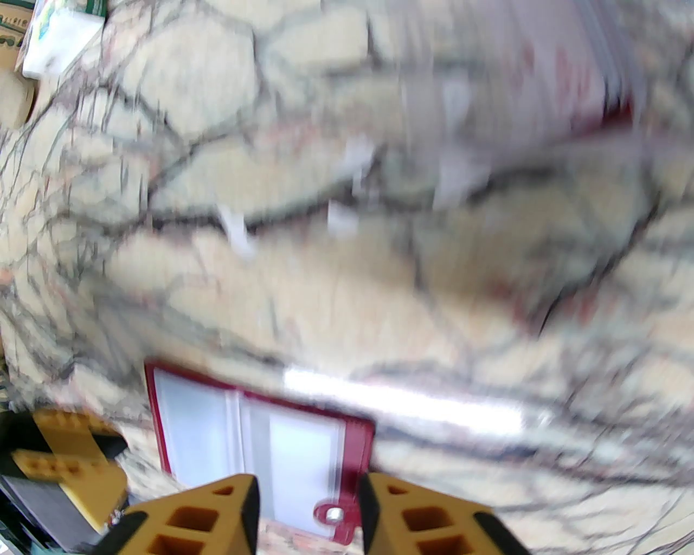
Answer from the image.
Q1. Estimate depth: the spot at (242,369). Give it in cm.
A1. Maybe 20.1 centimeters.

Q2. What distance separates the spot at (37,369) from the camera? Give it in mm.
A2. It's roughly 342 millimeters from the lens.

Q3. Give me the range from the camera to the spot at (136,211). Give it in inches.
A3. Roughly 8.7 inches.

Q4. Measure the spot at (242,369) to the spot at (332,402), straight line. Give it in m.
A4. It comes to 0.055 meters.

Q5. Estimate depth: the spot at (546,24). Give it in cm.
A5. Somewhere near 10.8 centimeters.

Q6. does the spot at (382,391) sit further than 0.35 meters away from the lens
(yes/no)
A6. No

